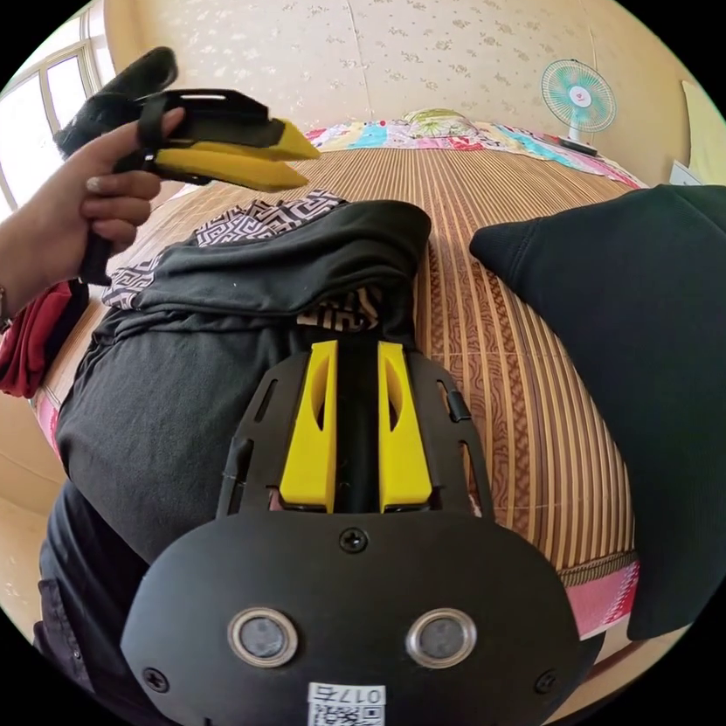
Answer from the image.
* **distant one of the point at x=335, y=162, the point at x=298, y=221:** the point at x=335, y=162
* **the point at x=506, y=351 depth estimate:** 17.5 cm
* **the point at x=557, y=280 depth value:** 14.5 cm
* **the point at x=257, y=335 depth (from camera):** 19.7 cm
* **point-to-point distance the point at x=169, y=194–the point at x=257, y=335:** 199.7 cm
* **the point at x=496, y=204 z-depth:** 31.4 cm
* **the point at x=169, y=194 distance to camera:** 116.0 cm
